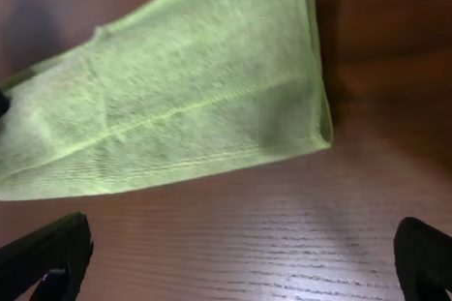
Query: Checking alignment with the cloth at (183, 99): does the arm go left or right?
Result: Left
Query: on the wrist cam picture how far up or down is the cloth at (183, 99) from where the fingers aim
Result: 0.4 inches up
